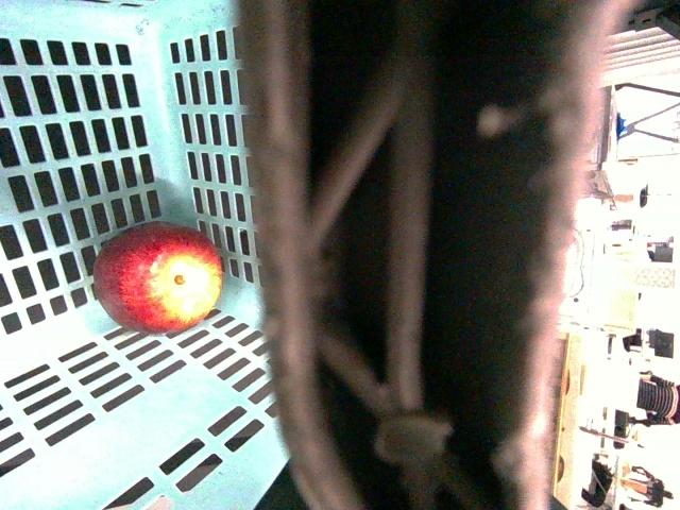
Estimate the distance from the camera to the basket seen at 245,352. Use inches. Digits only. 11.0
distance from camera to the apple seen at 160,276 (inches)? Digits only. 9.9
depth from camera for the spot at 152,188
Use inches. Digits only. 11.8
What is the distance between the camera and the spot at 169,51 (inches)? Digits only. 10.6
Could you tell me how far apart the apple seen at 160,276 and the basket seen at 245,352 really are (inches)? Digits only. 2.9
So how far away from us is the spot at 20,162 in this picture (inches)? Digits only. 9.3
